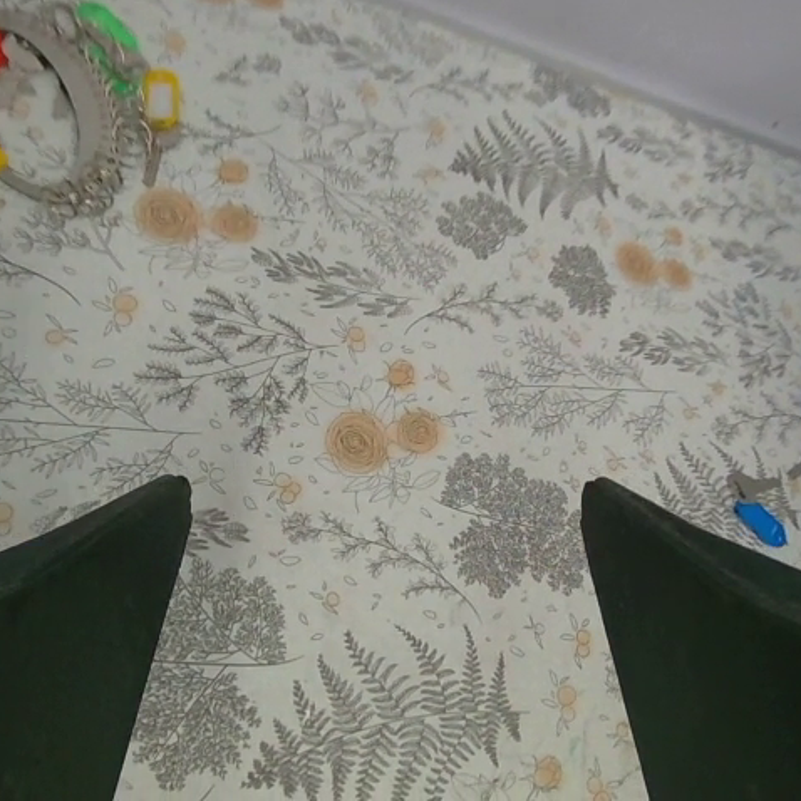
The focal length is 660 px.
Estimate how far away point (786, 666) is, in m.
0.073
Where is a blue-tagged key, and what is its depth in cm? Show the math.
Position in the image: (753, 515)
Endpoints: (741, 501), (783, 544)
Apparent size = sqrt((783 - 741)^2 + (544 - 501)^2) = 60 px
Actual size: about 4.6 cm
Distance = focal length * actual size / apparent size = 660 * 4.6 / 60 = 50.6 cm
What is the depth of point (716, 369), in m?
0.518
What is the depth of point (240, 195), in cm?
42.0
